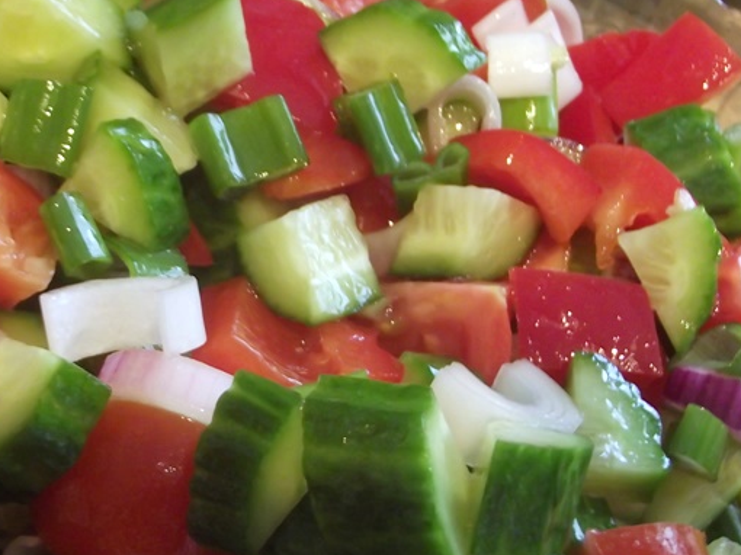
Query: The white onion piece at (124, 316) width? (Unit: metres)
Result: 0.011
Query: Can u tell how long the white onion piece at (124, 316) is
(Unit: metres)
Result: 0.025
